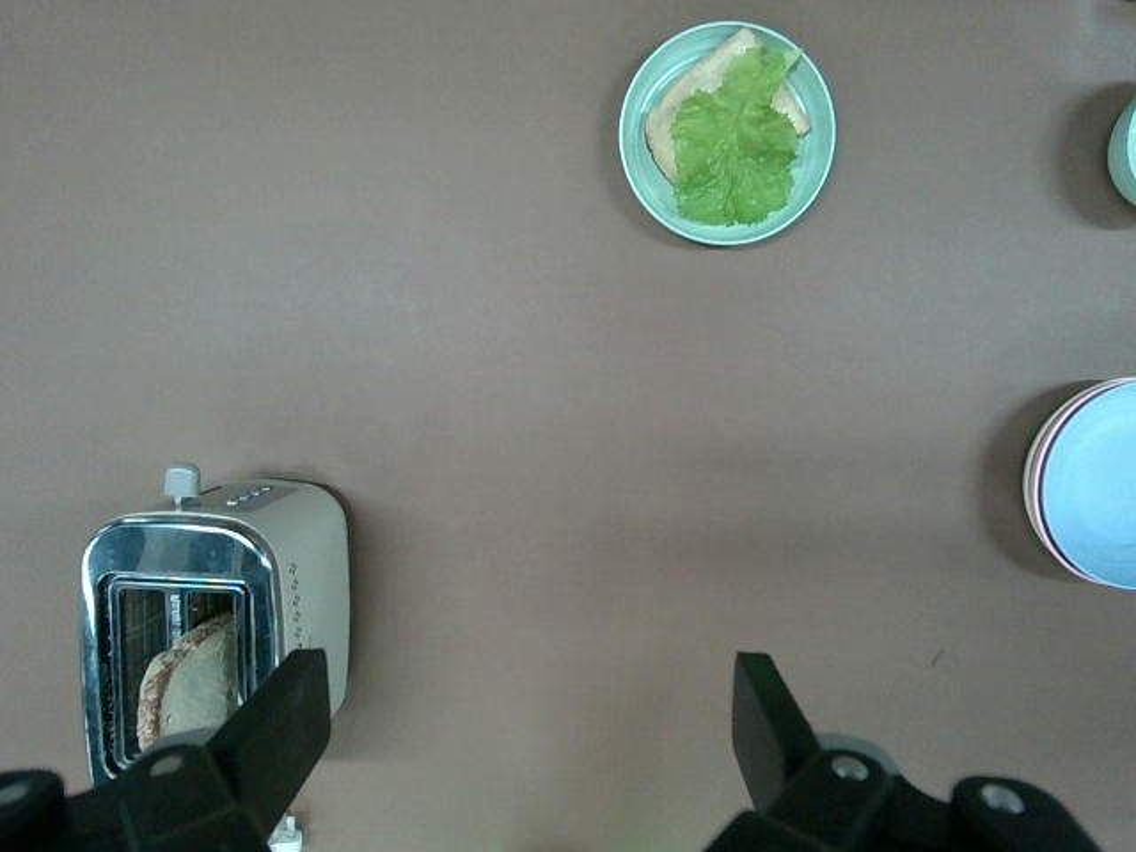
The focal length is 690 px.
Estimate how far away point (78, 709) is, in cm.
70.8
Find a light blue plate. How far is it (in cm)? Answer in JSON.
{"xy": [1090, 460], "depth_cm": 66.4}
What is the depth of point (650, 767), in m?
0.714
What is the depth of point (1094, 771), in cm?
71.4
